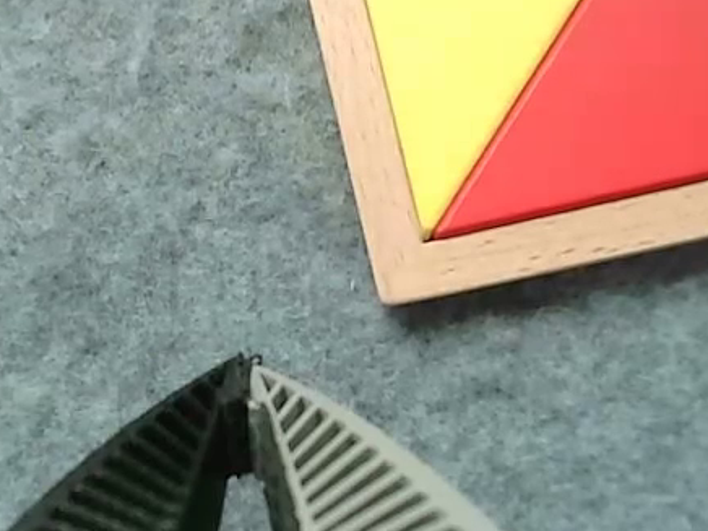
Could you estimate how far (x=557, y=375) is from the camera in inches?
5.30

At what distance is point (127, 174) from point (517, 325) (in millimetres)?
81

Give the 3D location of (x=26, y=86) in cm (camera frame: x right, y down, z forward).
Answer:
(-6.8, -3.7, 14.8)

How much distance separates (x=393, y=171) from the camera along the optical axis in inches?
5.21

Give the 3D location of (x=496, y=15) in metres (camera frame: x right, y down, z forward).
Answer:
(0.025, -0.044, 0.133)

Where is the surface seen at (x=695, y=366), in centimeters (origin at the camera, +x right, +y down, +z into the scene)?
(5.9, 1.8, 13.4)

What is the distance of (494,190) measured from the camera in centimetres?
13.0

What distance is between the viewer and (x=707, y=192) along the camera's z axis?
0.13 m

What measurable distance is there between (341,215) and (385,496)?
0.06 m

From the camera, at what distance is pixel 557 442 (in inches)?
5.25

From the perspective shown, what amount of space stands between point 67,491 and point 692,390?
10.4cm

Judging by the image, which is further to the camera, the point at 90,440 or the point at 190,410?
the point at 90,440

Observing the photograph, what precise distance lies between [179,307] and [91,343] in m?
0.02

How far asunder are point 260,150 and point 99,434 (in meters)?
0.06

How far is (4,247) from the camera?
0.14m

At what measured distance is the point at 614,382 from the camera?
5.28 inches

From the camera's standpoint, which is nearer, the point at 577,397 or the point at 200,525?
the point at 200,525

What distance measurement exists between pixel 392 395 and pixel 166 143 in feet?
0.22

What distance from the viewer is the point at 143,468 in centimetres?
9.7

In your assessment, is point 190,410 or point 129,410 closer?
point 190,410

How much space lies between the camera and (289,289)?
0.14 m
